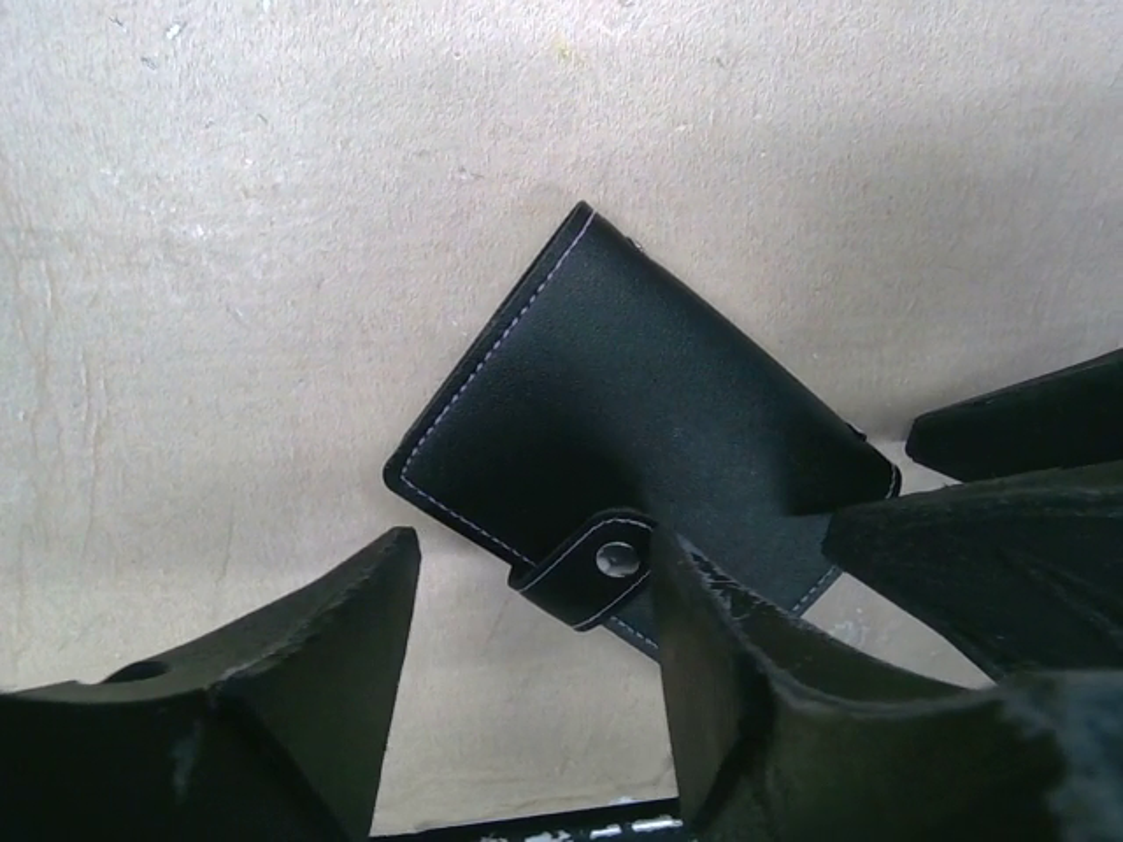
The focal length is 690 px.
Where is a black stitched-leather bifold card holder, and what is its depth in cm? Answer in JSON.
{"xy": [609, 411], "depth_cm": 15.2}
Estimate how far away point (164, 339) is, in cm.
15.6
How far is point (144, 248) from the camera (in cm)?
15.0
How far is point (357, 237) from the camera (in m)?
0.155
